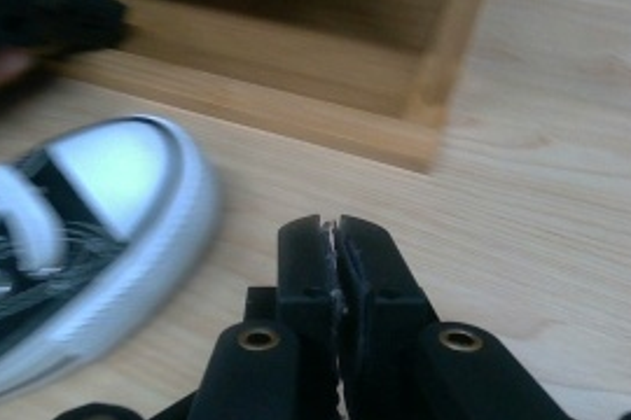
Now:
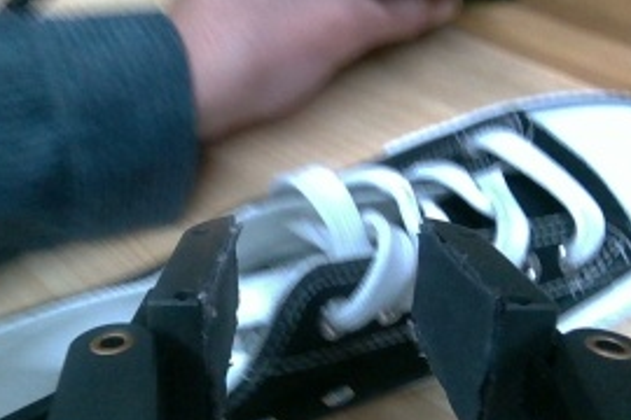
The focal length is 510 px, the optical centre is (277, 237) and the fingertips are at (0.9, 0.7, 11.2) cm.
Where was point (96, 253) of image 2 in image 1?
out of view
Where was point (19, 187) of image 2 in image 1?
out of view
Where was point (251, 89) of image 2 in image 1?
out of view
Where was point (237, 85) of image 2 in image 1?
out of view
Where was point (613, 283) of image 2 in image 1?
[97, 277]
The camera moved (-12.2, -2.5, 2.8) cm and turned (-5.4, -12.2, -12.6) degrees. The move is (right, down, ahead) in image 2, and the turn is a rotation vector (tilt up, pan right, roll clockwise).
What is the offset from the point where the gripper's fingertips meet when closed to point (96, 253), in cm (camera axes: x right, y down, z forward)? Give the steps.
Match in image 1: out of view, so can't triangulate
Depth by eye ≈ 21.4 cm
Right of the camera = (x - centre x) × depth / focal length = (96 - 277) × 21.4 / 510 = -7.6 cm
Down from the camera = (y - centre y) × depth / focal length = (253 - 237) × 21.4 / 510 = 0.7 cm
Offset = (right, down, depth) - fingertips = (-7.6, 0.7, 21.4) - (0.9, 0.7, 11.2) = (-8.5, 0.0, 10.2) cm
Would closing now pinch that exact spot? no
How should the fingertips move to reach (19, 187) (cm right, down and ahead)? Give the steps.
Match in image 1: out of view, so can't triangulate
Depth by eye ≈ 15.8 cm
Right of the camera = (x - centre x) × depth / focal length = (19 - 277) × 15.8 / 510 = -8.0 cm
Down from the camera = (y - centre y) × depth / focal length = (187 - 237) × 15.8 / 510 = -1.5 cm
Offset = (right, down, depth) - fingertips = (-8.0, -1.5, 15.8) - (0.9, 0.7, 11.2) = (-8.9, -2.2, 4.6) cm
Would closing now pinch that exact spot? no
